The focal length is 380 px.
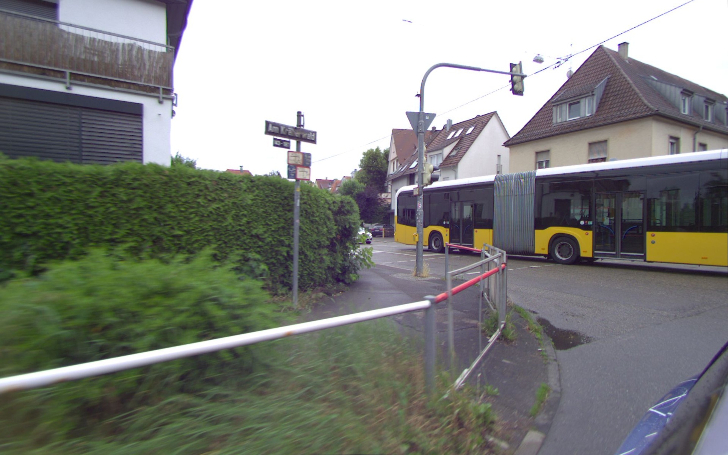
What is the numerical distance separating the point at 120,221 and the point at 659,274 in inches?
477

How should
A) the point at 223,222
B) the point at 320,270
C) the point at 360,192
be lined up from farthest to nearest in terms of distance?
the point at 360,192 > the point at 320,270 > the point at 223,222

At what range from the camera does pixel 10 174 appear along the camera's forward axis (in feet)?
13.0

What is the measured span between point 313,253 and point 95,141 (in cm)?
544

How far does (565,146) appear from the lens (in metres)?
26.4

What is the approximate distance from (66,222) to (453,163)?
33.9 metres

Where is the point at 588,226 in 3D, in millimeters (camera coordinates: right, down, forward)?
(7594, 108, 12446)

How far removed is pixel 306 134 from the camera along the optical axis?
572cm

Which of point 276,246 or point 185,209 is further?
point 276,246

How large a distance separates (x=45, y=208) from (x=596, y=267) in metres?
13.2

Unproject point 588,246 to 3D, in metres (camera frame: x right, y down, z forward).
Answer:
(7.57, 0.74, 12.44)

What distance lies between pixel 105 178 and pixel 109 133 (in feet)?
14.9

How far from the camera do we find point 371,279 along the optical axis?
28.3 feet

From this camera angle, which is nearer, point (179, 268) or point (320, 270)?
point (179, 268)

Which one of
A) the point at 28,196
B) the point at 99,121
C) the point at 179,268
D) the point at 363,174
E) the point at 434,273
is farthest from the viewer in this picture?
the point at 363,174

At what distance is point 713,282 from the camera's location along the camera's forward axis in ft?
28.5

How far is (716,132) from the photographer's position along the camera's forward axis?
2518cm

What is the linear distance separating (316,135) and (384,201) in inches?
1881

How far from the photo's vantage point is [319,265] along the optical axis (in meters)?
6.85

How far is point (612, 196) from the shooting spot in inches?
524

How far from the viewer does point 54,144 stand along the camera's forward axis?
7626mm

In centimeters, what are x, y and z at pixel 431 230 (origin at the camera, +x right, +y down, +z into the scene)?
(355, 35, 1845)
